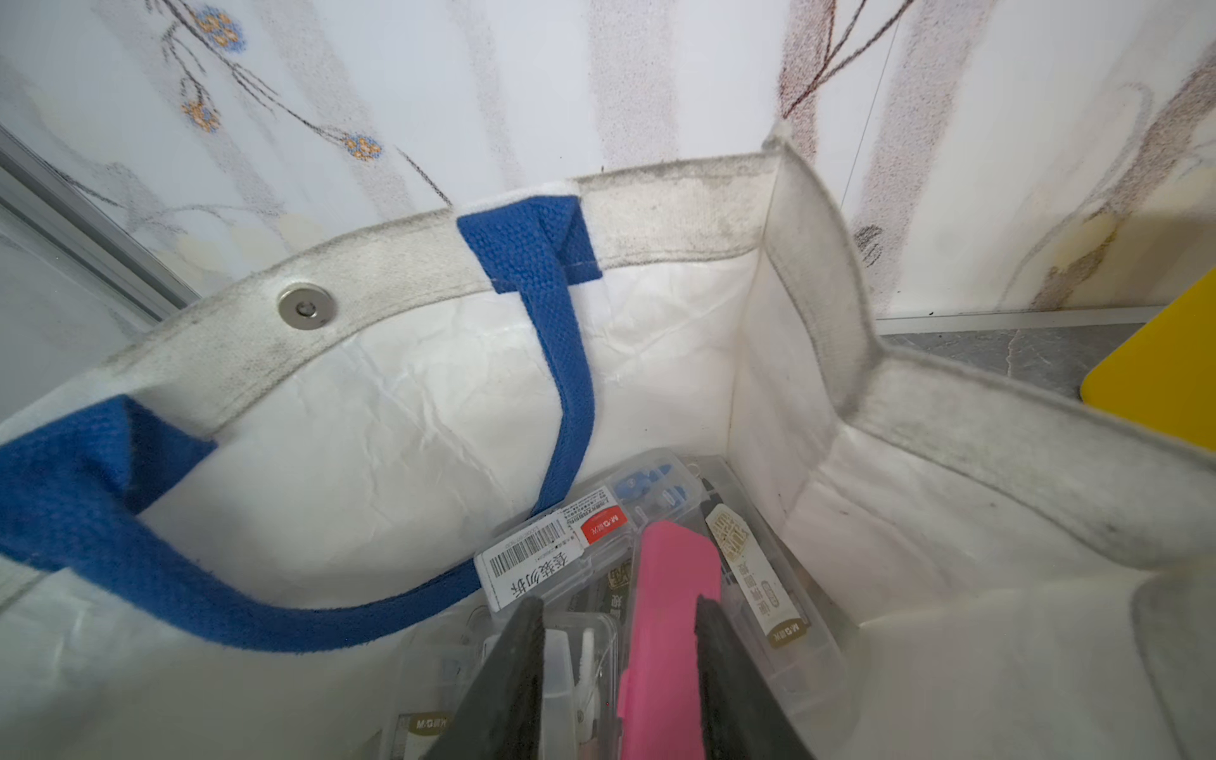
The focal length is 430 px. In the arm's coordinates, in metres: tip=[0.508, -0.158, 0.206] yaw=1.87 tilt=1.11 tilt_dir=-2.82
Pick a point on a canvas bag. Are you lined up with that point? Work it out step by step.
Canvas bag: pixel (657, 342)
Spot straight below the gripper: (633, 662)
Error right in the image: about 0.014 m
Error up in the image: about 0.094 m
Image right, in the arm's axes = (cos(yaw), sin(yaw)) = (cos(1.87), sin(1.87)) = (-0.295, 0.956)
Image up, in the arm's axes = (-sin(yaw), cos(yaw)) = (-0.956, -0.295)
Move = error right * image right + error up * image up = 0.014 * (-0.295, 0.956) + 0.094 * (-0.956, -0.295) = (-0.094, -0.014) m
Target = tip + move = (0.508, -0.158) + (-0.094, -0.014) = (0.414, -0.172) m
Distance to move = sqrt((-0.094)^2 + (-0.014)^2) = 0.095 m
Lined up (within 0.02 m)? 0.095 >= 0.02, so no
